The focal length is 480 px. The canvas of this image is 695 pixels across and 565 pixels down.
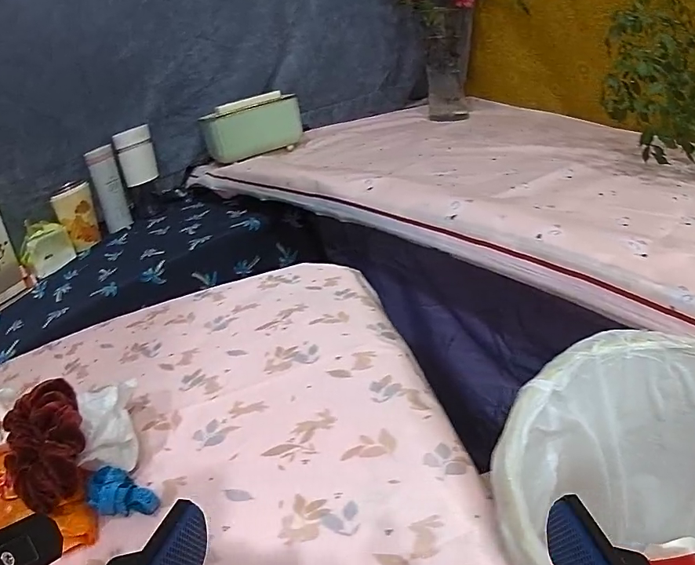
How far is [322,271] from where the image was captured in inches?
20.66

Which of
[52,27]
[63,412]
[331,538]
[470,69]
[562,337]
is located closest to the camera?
[331,538]

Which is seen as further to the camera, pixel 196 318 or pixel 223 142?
pixel 223 142

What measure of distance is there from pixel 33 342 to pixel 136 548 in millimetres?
490

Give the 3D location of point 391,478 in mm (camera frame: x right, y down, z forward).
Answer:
(24, 107, 253)

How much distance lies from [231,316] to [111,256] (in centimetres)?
50.5

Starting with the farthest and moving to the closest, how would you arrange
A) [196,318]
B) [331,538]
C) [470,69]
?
1. [470,69]
2. [196,318]
3. [331,538]

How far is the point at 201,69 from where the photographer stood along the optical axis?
98.5 cm

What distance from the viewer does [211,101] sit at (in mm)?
1026

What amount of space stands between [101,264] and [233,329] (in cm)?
51.0

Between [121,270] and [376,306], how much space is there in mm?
503

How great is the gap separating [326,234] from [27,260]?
2.051 feet

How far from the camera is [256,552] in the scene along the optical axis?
0.22m

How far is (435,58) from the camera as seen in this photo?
108.2 centimetres

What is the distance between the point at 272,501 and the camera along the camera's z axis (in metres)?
0.25

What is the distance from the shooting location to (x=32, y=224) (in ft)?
2.88

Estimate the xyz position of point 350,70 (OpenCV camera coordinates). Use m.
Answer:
(0.000, -0.545, 1.159)

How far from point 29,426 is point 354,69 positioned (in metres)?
1.13

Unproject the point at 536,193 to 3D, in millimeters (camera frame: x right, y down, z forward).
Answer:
(221, -113, 545)

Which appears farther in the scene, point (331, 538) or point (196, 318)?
point (196, 318)

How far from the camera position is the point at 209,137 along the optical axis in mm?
958

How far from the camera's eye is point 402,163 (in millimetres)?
737

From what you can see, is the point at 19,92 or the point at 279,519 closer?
the point at 279,519
